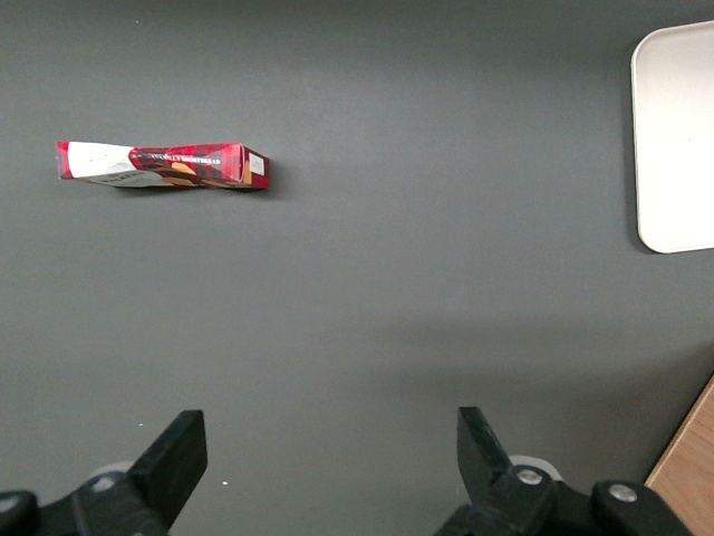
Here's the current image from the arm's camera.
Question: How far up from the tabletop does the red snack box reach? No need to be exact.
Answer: 9 centimetres

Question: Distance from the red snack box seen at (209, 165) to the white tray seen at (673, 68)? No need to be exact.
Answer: 56 centimetres

